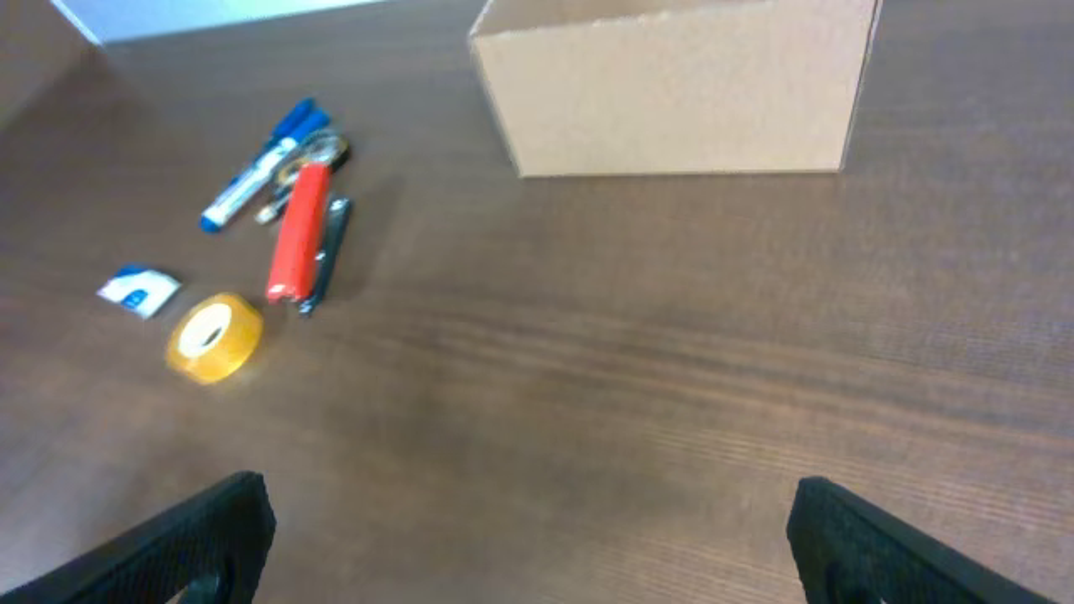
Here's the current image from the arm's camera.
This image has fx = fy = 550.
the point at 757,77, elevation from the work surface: 64 millimeters
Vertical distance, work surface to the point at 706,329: 0 millimeters
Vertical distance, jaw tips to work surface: 148 millimeters
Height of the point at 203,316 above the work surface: 18 millimeters
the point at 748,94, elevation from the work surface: 55 millimeters
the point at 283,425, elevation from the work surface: 0 millimeters
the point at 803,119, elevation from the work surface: 37 millimeters
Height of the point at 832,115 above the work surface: 39 millimeters
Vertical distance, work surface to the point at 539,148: 24 millimeters
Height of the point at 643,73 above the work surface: 72 millimeters
